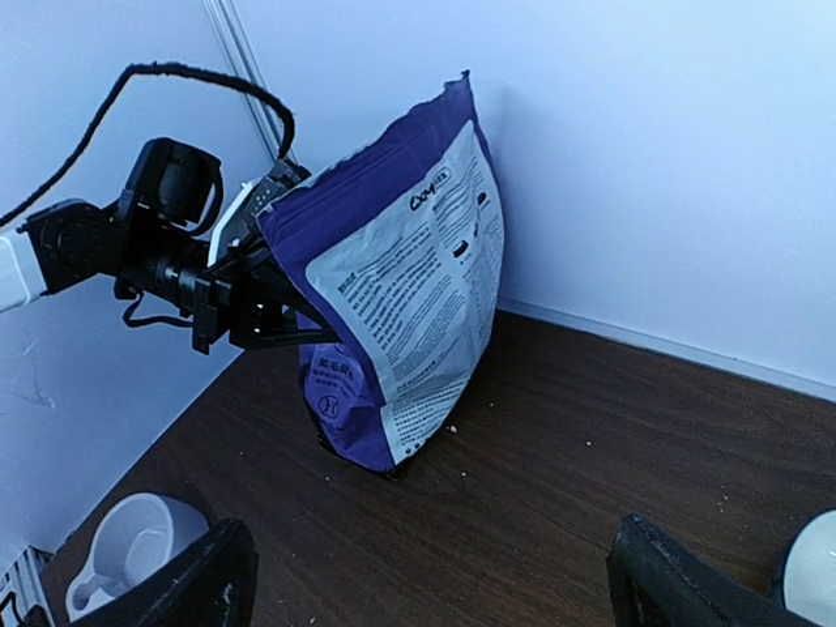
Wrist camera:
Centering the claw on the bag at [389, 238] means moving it 2.7 centimeters left and 1.1 centimeters up.
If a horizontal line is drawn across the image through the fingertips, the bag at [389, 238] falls above it.
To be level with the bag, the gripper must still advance 23.7 centimeters.
